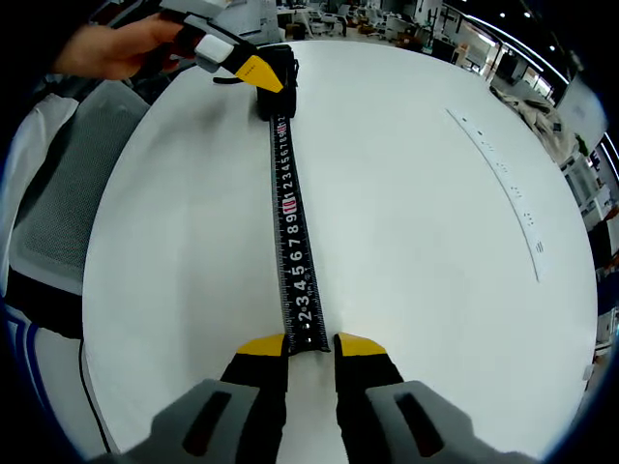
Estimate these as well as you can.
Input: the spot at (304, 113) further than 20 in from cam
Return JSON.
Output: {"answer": false}
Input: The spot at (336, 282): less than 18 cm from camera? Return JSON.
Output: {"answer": true}
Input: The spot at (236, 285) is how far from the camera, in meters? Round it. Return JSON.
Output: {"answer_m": 0.14}
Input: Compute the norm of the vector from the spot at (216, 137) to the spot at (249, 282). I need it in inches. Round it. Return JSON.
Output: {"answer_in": 7}
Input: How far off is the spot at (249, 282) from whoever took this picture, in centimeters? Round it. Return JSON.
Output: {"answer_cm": 14}
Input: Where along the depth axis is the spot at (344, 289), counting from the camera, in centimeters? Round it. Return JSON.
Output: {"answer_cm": 14}
